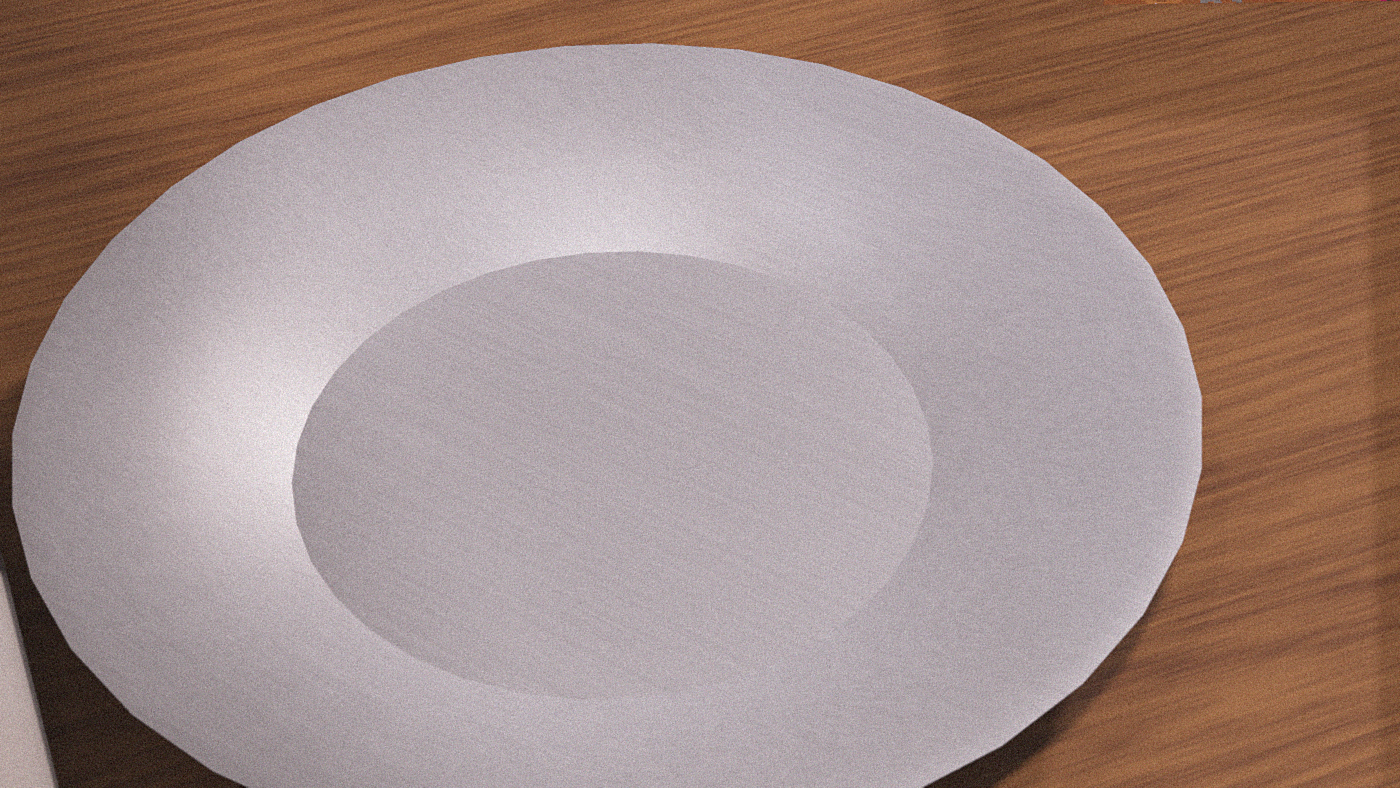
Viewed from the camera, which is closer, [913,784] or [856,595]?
[913,784]

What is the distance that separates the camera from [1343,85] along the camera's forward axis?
0.376 metres

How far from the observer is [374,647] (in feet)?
0.944

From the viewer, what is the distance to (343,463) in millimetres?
313

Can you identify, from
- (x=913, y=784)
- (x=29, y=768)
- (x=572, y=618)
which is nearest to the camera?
(x=29, y=768)

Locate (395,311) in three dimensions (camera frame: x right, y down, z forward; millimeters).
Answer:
(-42, -11, 334)

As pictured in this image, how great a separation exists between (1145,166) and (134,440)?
0.154 metres

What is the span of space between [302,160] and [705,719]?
0.367 ft

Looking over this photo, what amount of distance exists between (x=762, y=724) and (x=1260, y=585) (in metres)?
0.070

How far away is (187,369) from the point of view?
0.315 m

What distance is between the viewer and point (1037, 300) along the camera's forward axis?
0.321 metres

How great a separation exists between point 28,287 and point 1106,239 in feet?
0.497

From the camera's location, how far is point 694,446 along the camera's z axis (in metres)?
0.314

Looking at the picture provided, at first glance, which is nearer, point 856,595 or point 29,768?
point 29,768

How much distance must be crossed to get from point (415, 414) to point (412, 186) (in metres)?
0.040

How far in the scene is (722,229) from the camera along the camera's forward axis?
34.3 cm

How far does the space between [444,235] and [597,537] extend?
6.0cm

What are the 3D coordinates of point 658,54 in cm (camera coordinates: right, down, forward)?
(-0.6, -5.0, 35.6)

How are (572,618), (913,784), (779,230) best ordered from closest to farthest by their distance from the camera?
(913,784)
(572,618)
(779,230)

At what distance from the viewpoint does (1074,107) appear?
37.3cm

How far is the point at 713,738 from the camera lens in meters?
0.270

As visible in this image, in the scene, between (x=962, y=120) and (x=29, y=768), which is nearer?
(x=29, y=768)

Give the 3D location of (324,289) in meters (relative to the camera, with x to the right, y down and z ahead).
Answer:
(-0.051, -0.014, 0.332)
